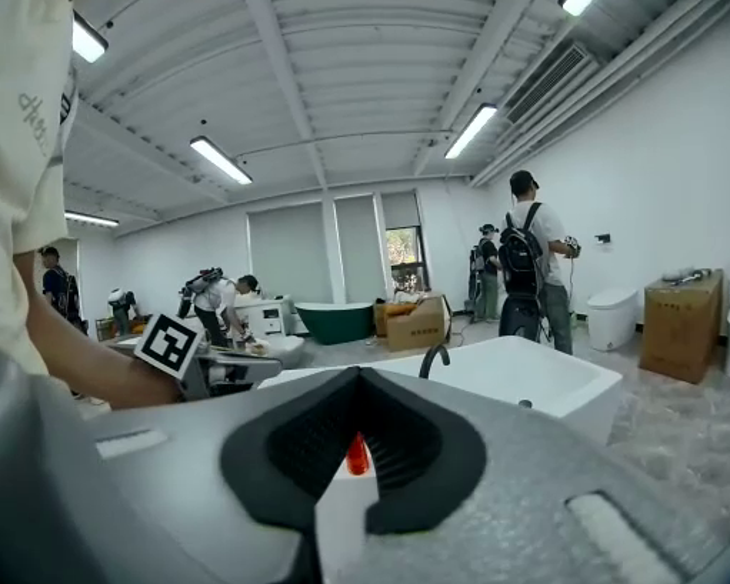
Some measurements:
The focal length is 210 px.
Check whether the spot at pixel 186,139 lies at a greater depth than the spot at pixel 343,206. No.
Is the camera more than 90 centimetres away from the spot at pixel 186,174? Yes.
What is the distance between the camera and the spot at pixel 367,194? Approximately 370 centimetres.
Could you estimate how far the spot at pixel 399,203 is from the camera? Approximately 380 centimetres.
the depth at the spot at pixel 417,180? Approximately 365 centimetres.
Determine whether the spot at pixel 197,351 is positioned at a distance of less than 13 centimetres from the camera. No.
